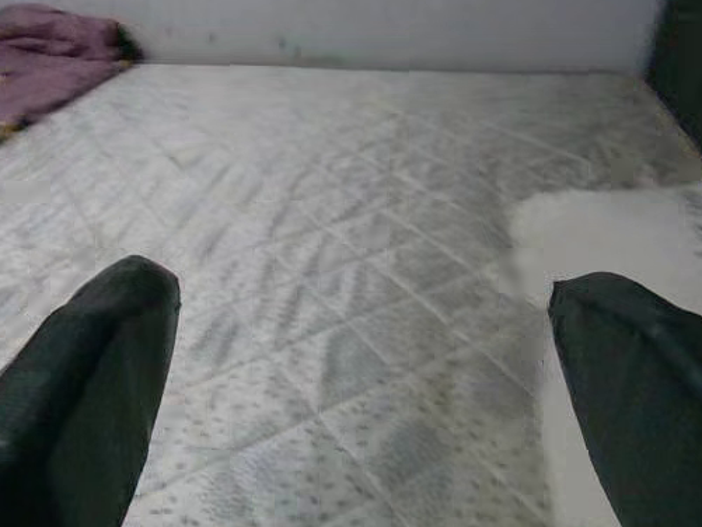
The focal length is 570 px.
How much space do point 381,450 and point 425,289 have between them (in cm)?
23.6

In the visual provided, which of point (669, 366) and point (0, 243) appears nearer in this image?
point (669, 366)

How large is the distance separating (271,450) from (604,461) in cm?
45.1

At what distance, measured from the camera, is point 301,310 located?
65.8cm

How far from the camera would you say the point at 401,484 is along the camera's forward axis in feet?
1.58

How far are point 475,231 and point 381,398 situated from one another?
1.070 ft

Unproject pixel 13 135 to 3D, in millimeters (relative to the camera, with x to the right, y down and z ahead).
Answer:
(-680, -258, 1112)

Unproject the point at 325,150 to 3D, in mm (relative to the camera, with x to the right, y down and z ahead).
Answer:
(-46, -198, 1006)

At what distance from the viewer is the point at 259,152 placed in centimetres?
100.5

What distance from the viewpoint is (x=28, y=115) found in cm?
115.5

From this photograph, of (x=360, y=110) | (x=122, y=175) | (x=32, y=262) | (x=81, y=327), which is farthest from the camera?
(x=360, y=110)

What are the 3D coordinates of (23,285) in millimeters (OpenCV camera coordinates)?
(-417, 28, 703)

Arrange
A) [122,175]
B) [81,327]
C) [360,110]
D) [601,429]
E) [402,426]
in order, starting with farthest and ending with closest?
[360,110] > [122,175] > [402,426] > [601,429] > [81,327]

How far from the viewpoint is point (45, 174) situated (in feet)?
3.15

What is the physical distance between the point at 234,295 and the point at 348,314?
0.14 meters

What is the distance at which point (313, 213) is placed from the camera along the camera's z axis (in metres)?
0.83

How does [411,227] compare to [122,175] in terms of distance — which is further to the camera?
[122,175]

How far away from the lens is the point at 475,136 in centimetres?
104.3

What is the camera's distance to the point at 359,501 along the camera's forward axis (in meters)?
0.47

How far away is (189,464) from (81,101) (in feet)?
3.45

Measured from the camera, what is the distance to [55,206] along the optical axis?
86.7 centimetres

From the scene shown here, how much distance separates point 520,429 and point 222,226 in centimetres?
48.2

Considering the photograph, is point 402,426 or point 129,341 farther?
point 402,426
